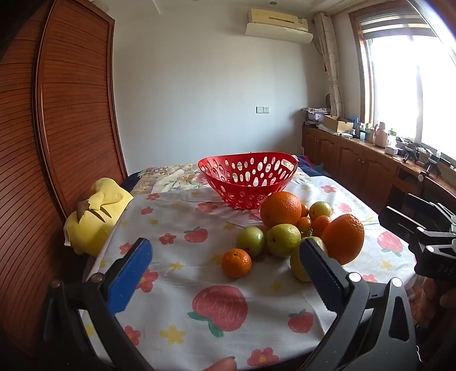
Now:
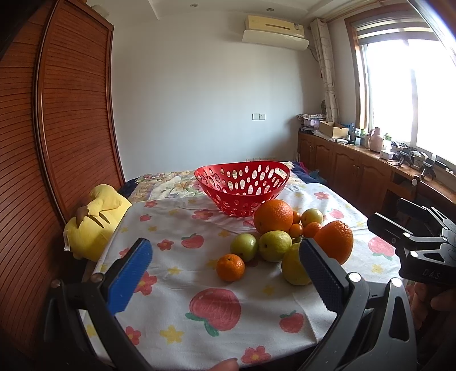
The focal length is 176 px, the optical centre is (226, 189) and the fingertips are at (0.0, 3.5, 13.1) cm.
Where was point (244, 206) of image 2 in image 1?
[250, 198]
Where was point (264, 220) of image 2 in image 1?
[271, 213]
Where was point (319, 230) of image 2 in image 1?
[329, 224]
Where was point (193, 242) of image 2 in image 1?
[197, 235]
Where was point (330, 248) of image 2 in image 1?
[341, 243]
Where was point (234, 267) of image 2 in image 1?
[240, 263]
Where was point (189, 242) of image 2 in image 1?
[193, 236]
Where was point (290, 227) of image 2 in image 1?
[298, 221]
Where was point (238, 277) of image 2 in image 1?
[245, 273]
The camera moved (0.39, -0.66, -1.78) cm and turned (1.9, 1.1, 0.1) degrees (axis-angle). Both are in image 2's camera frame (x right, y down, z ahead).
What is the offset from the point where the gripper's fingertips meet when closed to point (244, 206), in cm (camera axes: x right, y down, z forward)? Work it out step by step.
Match in image 1: (250, 198)
Lens distortion: small
With the camera's turn undone = (250, 198) rotated by (-1.9, -1.1, -0.1) degrees = (247, 204)
Disparity in x = 247 − 244 = 3 px, too small to triangulate
Estimated depth ≈ 38.0 cm
Right of the camera ≈ 3.9 cm
Down from the camera ≈ 3.9 cm
Offset = (right, down, depth) − fingertips = (3.9, 3.9, 38.0) − (0.0, 3.5, 13.1) = (3.9, 0.4, 24.9) cm
Would the fingertips close on that exact spot? no
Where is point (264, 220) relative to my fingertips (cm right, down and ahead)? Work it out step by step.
Match in image 1: (271, 213)
Lens distortion: small
With the camera's turn undone = (271, 213) rotated by (-1.9, -1.1, -0.1) degrees = (268, 219)
Disparity in x = 268 − 264 = 4 px, too small to triangulate
Estimated depth ≈ 31.9 cm
Right of the camera ≈ 7.0 cm
Down from the camera ≈ 5.9 cm
Offset = (right, down, depth) − fingertips = (7.0, 5.9, 31.9) − (0.0, 3.5, 13.1) = (7.0, 2.4, 18.8) cm
Would the fingertips close on that exact spot? no
